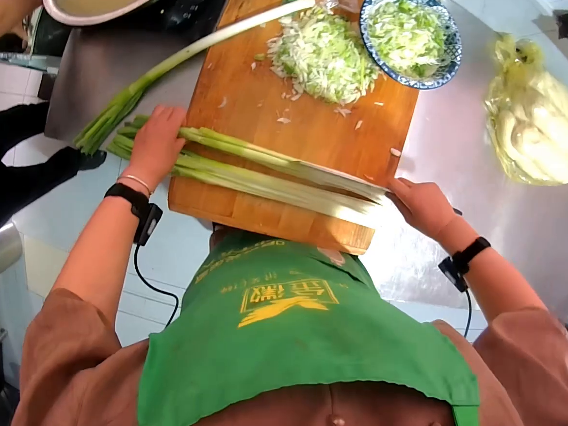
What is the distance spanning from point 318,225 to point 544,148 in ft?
2.084

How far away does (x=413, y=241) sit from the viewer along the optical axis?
2.196 feet

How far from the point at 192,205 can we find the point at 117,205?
208mm

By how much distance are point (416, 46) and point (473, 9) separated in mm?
286

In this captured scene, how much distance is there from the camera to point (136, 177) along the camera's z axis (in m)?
0.398

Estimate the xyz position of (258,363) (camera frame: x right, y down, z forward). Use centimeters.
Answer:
(-1.6, 8.7, 15.6)

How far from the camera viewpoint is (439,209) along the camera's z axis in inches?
16.98

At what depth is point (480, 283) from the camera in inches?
14.18

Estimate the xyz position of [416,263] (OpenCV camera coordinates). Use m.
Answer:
(0.332, 0.126, 0.690)

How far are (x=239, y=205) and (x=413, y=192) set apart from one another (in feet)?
1.047

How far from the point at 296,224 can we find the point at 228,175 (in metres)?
0.165

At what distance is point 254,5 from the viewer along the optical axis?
473 mm

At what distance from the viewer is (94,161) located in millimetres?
1166

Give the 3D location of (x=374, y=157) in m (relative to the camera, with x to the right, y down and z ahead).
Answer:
(0.182, -0.114, 0.578)

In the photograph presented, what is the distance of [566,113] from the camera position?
1.623ft

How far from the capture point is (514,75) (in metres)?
0.535

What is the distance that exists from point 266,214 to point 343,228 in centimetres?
16.1

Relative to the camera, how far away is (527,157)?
1.859 ft
